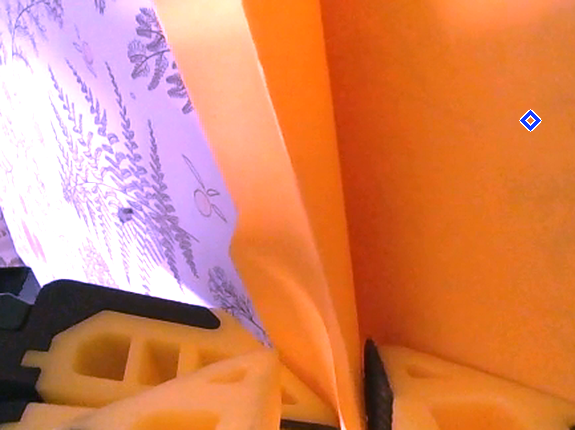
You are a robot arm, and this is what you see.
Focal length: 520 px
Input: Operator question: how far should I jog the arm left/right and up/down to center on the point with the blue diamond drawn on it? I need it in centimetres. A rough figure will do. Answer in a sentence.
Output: In the wrist camera view, aligning the jaws with the point with the blue diamond drawn on it takes a move of 2 cm right and 5 cm up.
